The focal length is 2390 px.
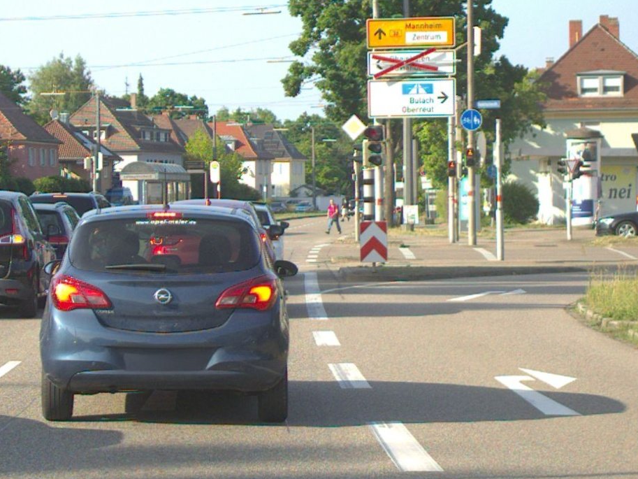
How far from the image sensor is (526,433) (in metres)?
16.0

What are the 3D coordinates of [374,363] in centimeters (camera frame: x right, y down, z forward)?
(52, 116, 2249)

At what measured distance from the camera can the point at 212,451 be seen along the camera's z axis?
14603 millimetres

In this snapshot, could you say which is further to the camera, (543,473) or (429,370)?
(429,370)

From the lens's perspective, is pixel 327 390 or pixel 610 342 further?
pixel 610 342

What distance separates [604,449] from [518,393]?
4.34 m

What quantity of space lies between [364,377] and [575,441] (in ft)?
18.1

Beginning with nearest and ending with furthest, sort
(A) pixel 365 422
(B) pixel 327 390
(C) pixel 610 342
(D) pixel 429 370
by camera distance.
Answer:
(A) pixel 365 422 → (B) pixel 327 390 → (D) pixel 429 370 → (C) pixel 610 342

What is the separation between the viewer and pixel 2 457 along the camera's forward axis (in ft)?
46.4

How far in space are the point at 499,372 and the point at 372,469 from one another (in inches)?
321

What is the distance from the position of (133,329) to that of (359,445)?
168cm

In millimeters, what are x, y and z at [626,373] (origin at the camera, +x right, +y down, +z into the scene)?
(2793, 1212, 21962)

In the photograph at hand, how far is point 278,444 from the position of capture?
15055 millimetres

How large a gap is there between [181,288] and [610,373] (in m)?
7.32

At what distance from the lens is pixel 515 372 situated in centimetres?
2180

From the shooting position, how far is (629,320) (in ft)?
96.0

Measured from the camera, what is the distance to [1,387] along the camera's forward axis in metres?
19.3

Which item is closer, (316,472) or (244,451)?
(316,472)

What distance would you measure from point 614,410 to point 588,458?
3.30m

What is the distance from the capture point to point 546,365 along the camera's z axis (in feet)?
75.1

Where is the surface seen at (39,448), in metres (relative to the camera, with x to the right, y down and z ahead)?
(-1.72, 1.28, 14.70)

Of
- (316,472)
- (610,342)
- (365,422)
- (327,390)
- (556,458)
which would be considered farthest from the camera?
(610,342)

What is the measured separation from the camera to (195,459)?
1413 centimetres
